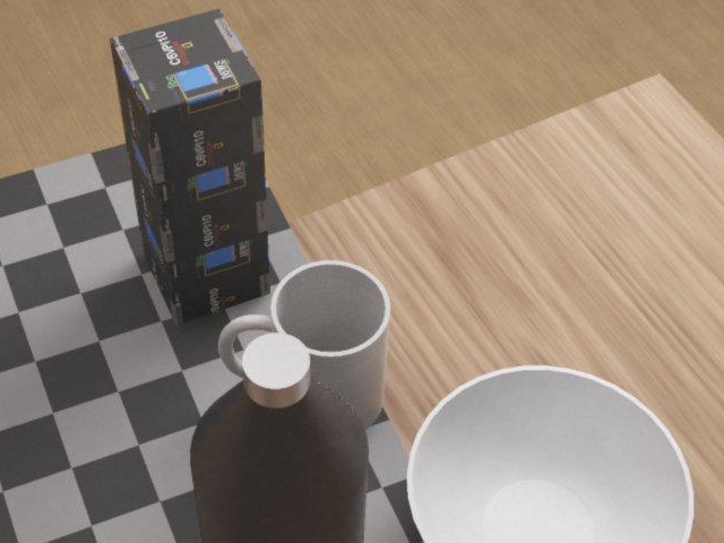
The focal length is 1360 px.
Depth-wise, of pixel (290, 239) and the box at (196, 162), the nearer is the box at (196, 162).
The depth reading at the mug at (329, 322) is 96 centimeters.
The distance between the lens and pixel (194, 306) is 99 centimeters.
